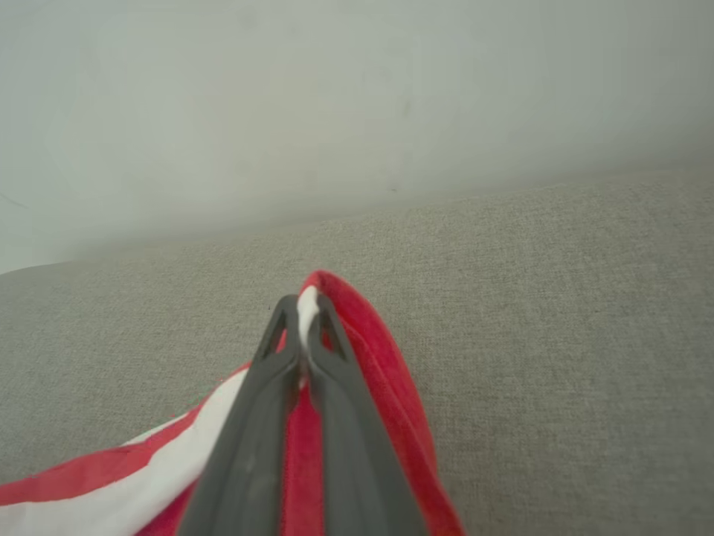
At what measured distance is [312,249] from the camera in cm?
22.2

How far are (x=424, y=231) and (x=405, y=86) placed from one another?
0.422 feet

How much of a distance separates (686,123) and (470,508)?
1.095 feet

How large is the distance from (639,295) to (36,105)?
458mm

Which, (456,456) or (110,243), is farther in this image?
(110,243)

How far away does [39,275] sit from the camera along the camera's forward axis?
0.833 feet

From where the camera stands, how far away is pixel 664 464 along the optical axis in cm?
12.0

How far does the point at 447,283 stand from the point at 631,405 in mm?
83

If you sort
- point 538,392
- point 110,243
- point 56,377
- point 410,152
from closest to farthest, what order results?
point 538,392
point 56,377
point 410,152
point 110,243

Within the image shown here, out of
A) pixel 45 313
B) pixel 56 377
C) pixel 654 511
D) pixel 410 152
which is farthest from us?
pixel 410 152

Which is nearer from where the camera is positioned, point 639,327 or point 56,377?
point 639,327

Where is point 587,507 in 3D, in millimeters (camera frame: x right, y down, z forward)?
(70, 73, 115)

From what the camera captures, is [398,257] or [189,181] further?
[189,181]

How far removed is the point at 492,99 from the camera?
0.285 metres

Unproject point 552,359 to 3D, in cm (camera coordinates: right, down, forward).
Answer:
(7.6, 3.5, 14.9)

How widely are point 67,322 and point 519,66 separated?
0.348 m

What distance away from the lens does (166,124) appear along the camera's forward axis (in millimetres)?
306

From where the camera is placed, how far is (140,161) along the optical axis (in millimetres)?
337

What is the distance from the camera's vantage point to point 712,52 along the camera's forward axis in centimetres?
25.2

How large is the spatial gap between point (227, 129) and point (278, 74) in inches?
2.74

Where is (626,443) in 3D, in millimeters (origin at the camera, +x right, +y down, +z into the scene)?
(88, 58, 126)

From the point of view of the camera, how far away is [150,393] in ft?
0.531

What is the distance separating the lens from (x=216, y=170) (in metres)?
0.343
